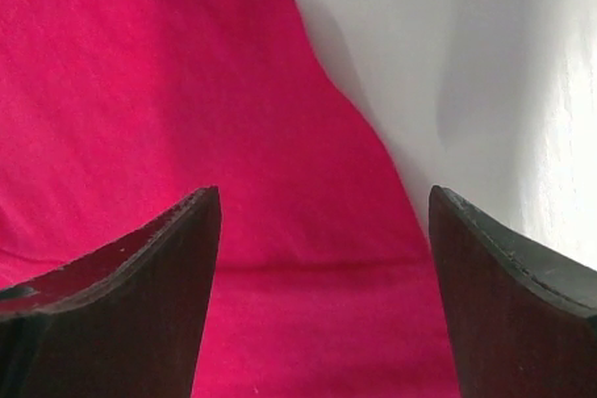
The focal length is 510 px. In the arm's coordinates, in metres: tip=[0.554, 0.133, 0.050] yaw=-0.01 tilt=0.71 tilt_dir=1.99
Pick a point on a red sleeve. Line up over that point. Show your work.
Red sleeve: at (150, 83)
Spot straight below the gripper: (344, 174)
Gap right in the image ≈ -0.073 m
Gap up in the image ≈ 0.028 m
Image right, in the arm's axes = (cos(yaw), sin(yaw)) = (cos(-0.01), sin(-0.01)) = (1.000, -0.010)
Image up, in the arm's axes = (-sin(yaw), cos(yaw)) = (0.010, 1.000)
Move = gap right × image right + gap up × image up = -0.073 × (1.000, -0.010) + 0.028 × (0.010, 1.000) = (-0.073, 0.029) m
New position = tip + move = (0.554, 0.133) + (-0.073, 0.029) = (0.481, 0.162) m
Length of the move = √((-0.073)² + 0.029²) = 0.079 m
Lined up already (within 0.02 m)? 0.079 ≥ 0.02, so no
